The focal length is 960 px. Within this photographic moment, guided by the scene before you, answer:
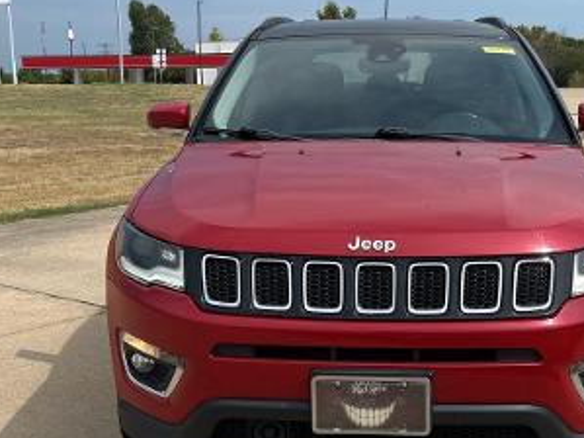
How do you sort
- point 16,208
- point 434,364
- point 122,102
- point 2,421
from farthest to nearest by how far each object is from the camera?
1. point 122,102
2. point 16,208
3. point 2,421
4. point 434,364

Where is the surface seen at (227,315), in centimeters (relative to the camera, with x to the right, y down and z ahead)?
(-18, 28, 276)

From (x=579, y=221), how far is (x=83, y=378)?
2.58 meters

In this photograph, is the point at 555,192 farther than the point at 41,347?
No

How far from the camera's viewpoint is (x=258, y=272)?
275cm

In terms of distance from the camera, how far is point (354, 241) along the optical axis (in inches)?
107

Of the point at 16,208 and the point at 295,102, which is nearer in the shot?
the point at 295,102

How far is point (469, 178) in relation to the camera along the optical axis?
3.13m

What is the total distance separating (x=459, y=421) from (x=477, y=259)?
455 millimetres

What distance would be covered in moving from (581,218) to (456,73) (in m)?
1.47

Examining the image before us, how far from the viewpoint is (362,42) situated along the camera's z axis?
4.45 m

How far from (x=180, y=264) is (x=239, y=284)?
0.21 meters

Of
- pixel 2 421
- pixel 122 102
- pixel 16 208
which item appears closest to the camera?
pixel 2 421

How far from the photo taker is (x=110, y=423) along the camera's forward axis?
3.97m

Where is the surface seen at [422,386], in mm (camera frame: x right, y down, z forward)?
(362, 462, 2633)

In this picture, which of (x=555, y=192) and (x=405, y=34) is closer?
(x=555, y=192)

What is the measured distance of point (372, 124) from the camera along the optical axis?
12.7 ft

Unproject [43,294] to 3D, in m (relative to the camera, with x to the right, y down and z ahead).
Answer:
(-1.55, 0.47, 6.11)

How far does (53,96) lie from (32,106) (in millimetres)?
8626

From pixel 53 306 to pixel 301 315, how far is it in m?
3.43

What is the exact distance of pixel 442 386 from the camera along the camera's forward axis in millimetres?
2636

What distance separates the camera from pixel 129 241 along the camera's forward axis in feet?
10.2

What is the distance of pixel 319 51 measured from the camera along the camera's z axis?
14.5ft
